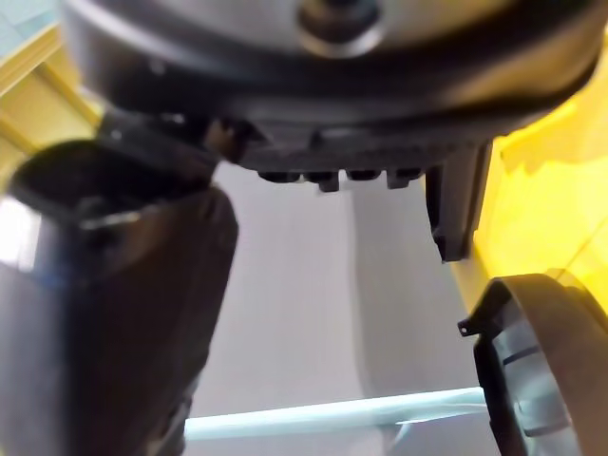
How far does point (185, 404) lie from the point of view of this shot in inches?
2.9
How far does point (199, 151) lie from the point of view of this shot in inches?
2.0
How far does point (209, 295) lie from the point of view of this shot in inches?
2.4
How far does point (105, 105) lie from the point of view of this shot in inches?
2.2
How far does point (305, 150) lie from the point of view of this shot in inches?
2.6
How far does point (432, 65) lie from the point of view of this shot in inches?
1.6
